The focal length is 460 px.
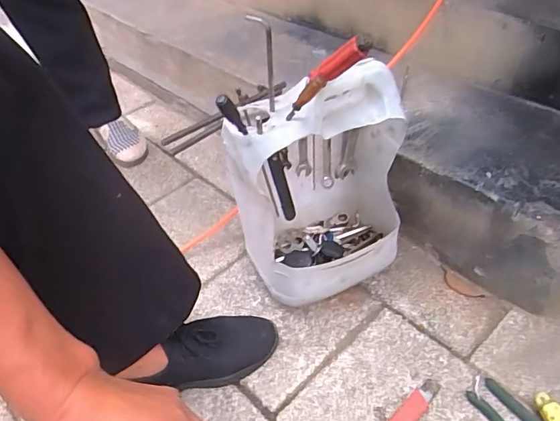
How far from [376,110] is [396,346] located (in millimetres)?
343

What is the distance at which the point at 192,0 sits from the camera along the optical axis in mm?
1332

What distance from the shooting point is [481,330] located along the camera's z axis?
2.273ft

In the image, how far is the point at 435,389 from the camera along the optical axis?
0.629m

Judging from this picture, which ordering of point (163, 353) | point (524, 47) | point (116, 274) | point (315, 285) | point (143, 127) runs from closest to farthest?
1. point (116, 274)
2. point (163, 353)
3. point (315, 285)
4. point (524, 47)
5. point (143, 127)

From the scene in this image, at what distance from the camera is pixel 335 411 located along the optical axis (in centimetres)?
62.1

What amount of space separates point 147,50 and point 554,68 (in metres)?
0.915

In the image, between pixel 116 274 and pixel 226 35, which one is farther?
pixel 226 35

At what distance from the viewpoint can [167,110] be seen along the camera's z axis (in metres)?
1.195

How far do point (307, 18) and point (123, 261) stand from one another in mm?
804

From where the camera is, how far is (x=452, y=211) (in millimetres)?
702

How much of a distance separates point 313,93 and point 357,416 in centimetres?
42.1

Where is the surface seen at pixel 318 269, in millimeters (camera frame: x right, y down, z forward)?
(55, 85, 663)

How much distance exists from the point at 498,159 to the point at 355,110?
0.823 feet

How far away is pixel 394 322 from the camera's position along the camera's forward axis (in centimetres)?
71.2

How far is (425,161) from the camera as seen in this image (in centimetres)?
70.9

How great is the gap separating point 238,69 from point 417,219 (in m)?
0.473

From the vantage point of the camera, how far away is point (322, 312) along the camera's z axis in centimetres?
73.6

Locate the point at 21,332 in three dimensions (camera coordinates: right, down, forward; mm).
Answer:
(-182, 86, 324)

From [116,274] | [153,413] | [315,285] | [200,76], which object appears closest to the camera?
[153,413]

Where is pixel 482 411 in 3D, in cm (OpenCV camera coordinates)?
(26.5, 26.3, 60.2)

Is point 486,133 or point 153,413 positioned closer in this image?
point 153,413

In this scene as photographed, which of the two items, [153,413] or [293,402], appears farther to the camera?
[293,402]
